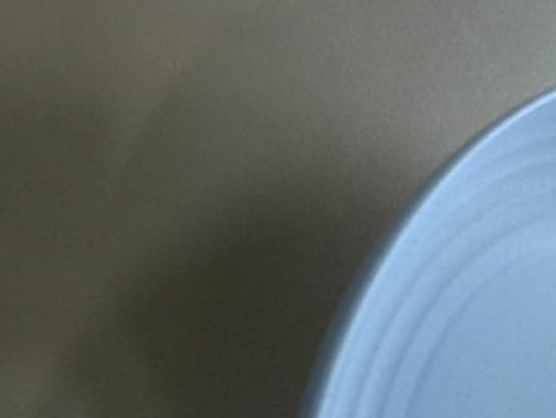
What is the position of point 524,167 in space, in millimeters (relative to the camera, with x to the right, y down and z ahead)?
(64, -11, 189)

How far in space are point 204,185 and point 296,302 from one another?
46mm

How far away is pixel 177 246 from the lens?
0.652 feet

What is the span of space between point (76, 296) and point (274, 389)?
0.067 m

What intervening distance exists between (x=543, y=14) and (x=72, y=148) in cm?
17.1

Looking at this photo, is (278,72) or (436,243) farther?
(278,72)

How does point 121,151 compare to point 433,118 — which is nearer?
point 121,151

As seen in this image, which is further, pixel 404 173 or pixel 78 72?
pixel 404 173

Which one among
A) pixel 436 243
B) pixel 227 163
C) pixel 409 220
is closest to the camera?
pixel 409 220

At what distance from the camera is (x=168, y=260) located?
0.649 feet

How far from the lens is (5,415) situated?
0.180 m

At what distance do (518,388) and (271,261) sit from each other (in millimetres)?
77

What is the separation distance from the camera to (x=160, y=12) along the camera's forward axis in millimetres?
193

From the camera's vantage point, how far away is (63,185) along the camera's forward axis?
0.603ft

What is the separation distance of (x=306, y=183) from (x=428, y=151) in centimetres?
4.6

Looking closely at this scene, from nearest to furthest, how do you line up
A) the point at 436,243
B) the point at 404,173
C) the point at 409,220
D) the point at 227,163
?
the point at 409,220
the point at 436,243
the point at 227,163
the point at 404,173

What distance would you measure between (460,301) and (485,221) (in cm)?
2.2

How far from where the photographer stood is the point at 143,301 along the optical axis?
19.5 cm

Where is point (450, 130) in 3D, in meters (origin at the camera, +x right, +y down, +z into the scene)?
(0.057, -0.026, 0.239)

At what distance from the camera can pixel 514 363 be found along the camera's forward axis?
201 millimetres

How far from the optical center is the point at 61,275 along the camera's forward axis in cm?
18.5

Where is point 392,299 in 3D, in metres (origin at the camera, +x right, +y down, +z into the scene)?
(0.028, 0.022, 0.176)

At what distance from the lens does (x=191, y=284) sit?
0.660 feet
